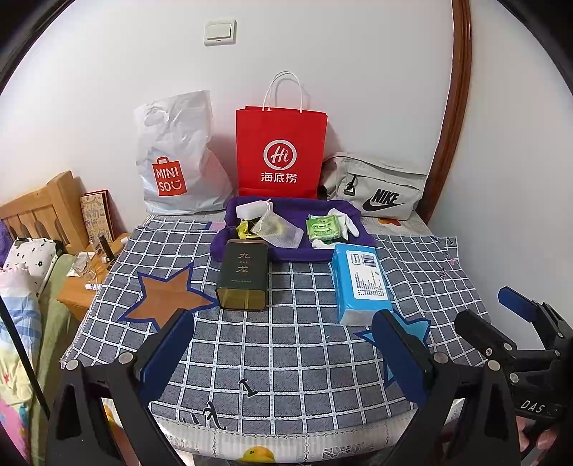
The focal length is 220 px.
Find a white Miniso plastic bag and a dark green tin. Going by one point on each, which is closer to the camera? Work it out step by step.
White Miniso plastic bag: pixel (176, 161), depth ≈ 43.1 cm
Dark green tin: pixel (242, 274), depth ≈ 34.6 cm
Comparison: 34.6 < 43.1
Answer: dark green tin
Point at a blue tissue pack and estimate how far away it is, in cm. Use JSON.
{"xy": [361, 283], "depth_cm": 35.7}
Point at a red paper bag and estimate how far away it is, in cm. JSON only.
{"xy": [280, 151], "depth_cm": 52.4}
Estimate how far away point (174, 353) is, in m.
0.083
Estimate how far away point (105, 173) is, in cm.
59.1
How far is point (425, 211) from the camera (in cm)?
76.2
